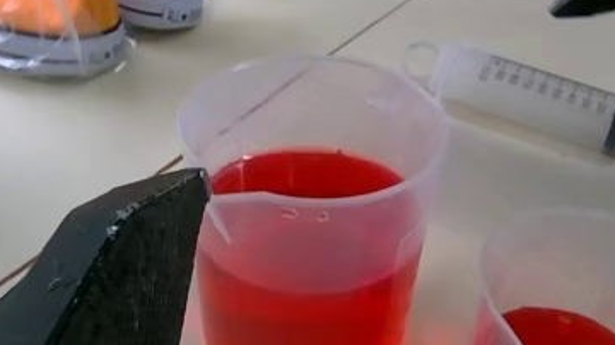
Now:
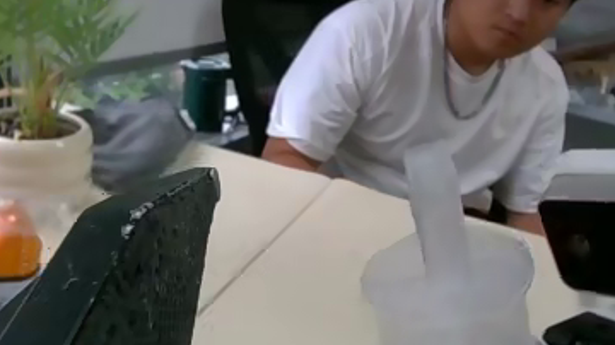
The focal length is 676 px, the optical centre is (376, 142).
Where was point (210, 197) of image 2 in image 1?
on the gripper
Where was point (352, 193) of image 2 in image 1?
out of view
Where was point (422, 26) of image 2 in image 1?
out of view
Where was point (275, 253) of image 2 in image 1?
[423, 2]
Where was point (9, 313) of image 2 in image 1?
on the gripper
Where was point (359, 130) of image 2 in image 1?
out of view
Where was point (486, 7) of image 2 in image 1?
out of view
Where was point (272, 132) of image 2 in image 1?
out of view
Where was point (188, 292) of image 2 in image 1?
on the gripper
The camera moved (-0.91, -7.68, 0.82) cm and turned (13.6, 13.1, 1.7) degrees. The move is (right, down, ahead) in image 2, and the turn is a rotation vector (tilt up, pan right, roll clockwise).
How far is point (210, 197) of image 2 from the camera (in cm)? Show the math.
In image 1: it moves with the camera, so can't triangulate
Estimated depth ≈ 10.1 cm
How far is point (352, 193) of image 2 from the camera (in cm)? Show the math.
In image 1: out of view, so can't triangulate
Estimated depth ≈ 74.0 cm
